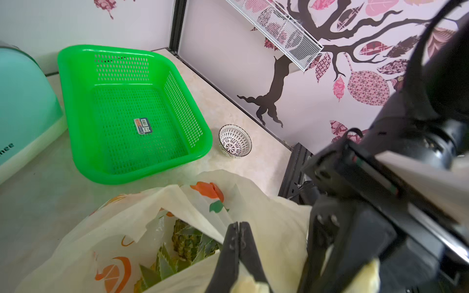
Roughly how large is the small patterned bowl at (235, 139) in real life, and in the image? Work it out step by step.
True size: about 10.4 cm
Edges: (235, 125), (235, 158)
Size in the image = 158 - 125 = 33 px
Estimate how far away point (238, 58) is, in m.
0.693
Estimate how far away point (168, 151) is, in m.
0.457
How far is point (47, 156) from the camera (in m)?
0.334
